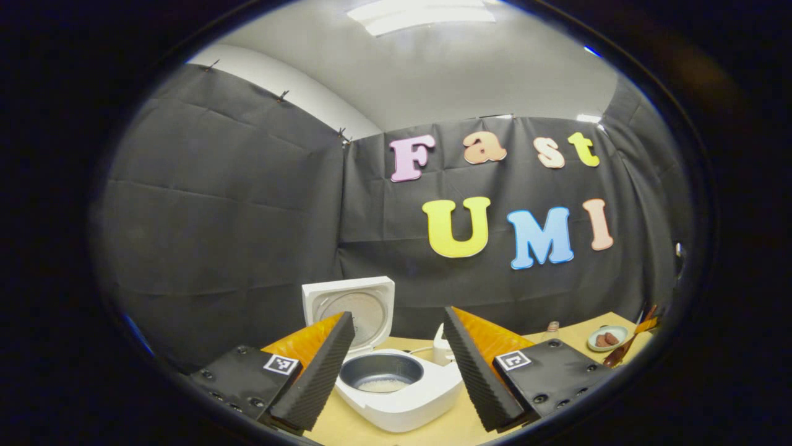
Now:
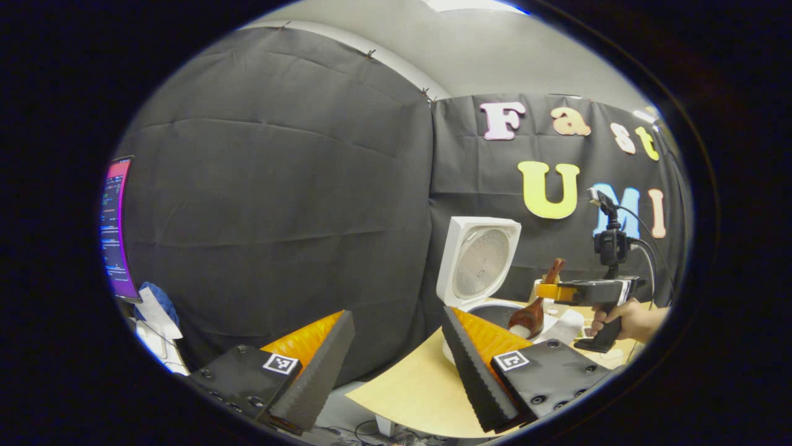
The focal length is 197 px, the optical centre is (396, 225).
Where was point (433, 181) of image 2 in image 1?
[341, 230]
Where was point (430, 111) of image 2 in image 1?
[343, 155]
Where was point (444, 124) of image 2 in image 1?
[354, 168]
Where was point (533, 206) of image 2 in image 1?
[440, 247]
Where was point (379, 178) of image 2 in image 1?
[279, 233]
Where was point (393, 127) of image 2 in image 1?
[295, 178]
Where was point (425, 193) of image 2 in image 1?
[333, 243]
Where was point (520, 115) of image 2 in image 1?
[428, 150]
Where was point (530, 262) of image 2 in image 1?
[441, 302]
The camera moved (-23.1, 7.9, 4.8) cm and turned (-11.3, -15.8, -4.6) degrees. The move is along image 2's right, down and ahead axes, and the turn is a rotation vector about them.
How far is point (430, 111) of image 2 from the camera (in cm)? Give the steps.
In image 1: (343, 155)
Lens distortion: too large to triangulate
Depth ≈ 126.1 cm
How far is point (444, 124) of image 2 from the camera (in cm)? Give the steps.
In image 1: (354, 168)
Lens distortion: too large to triangulate
Depth ≈ 119.3 cm
